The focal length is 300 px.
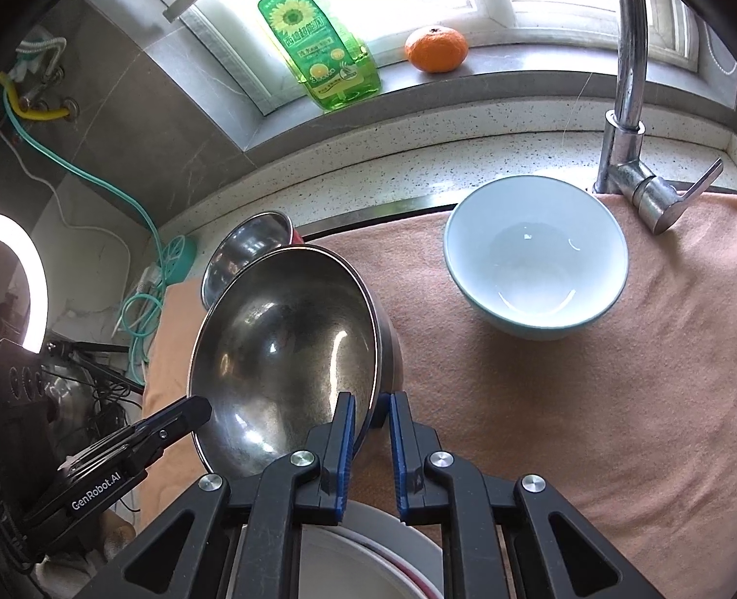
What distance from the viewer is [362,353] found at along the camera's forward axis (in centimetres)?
16.5

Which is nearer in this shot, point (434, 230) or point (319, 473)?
point (319, 473)

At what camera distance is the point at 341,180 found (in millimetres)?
389

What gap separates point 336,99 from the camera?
1.013 ft

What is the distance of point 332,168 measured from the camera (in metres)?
0.399

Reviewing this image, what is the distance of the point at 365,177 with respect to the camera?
0.370 m

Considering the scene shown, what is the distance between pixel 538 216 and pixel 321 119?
30.1 centimetres

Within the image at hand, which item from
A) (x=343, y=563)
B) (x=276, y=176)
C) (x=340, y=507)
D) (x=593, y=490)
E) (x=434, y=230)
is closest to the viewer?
(x=340, y=507)

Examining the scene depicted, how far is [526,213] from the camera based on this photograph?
171 mm

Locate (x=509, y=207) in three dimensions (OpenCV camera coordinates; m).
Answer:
(0.091, -0.061, 0.174)

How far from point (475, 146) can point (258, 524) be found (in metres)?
0.396

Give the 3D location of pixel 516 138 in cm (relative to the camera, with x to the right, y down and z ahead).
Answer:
(18.2, -20.4, 30.3)

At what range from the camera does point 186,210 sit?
1.609 ft

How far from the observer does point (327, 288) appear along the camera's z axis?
180 mm

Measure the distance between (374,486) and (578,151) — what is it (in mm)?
400

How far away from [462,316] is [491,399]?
0.203ft

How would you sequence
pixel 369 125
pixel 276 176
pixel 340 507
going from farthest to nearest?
pixel 276 176, pixel 369 125, pixel 340 507

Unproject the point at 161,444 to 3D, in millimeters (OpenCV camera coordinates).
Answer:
(-119, 79, 126)

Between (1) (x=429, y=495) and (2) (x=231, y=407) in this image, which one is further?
(2) (x=231, y=407)

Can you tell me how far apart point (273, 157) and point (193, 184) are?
171 millimetres

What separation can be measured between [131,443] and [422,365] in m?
0.188

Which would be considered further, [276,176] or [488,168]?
[276,176]

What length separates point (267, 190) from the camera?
44.0cm
